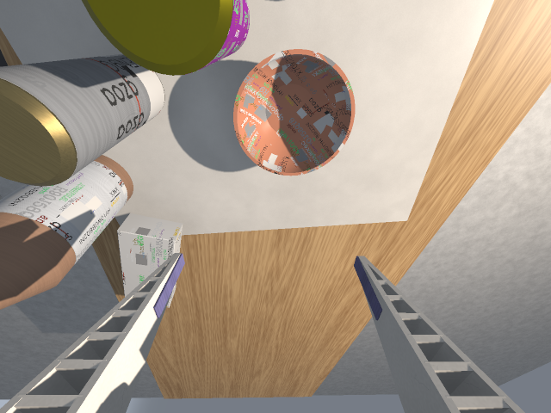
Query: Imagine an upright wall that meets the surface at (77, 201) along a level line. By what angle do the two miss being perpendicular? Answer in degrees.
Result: 90
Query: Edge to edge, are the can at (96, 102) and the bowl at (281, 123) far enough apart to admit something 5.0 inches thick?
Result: no
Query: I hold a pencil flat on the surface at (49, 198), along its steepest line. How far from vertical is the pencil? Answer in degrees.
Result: 0
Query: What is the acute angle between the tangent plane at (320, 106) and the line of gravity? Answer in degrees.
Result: 50
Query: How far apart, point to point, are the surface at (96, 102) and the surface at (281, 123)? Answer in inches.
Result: 6.0
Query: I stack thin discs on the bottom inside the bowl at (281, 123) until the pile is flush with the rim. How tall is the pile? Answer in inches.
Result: 1.5
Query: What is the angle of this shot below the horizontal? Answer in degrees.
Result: 53
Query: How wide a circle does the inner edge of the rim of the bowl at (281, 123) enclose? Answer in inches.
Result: 3.8
